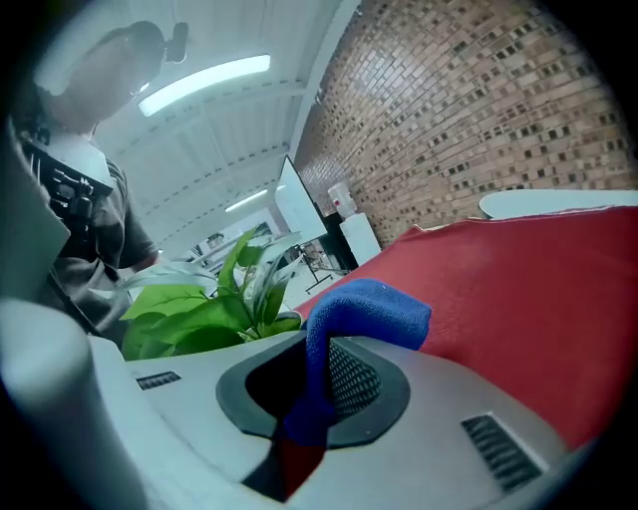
What's the camera depth reading for the spot at pixel x=214, y=148 in cm?
Answer: The camera is 220 cm from the spot at pixel x=214, y=148.
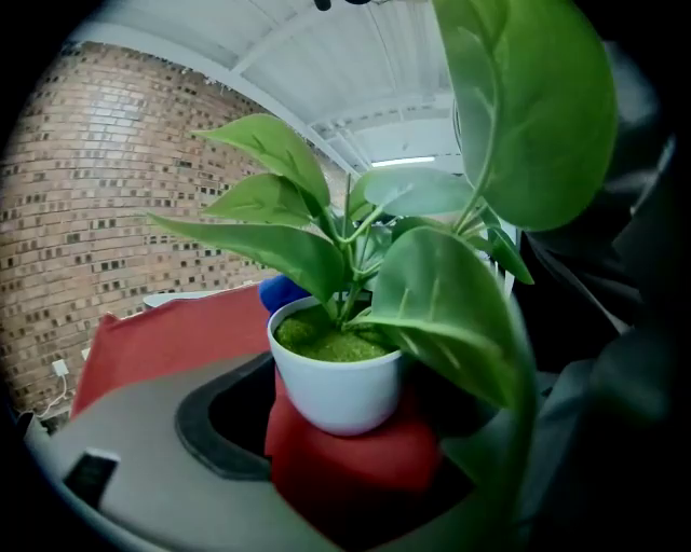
What's the camera depth reading for the spot at pixel x=368, y=164 in cm?
Answer: The camera is 358 cm from the spot at pixel x=368, y=164.
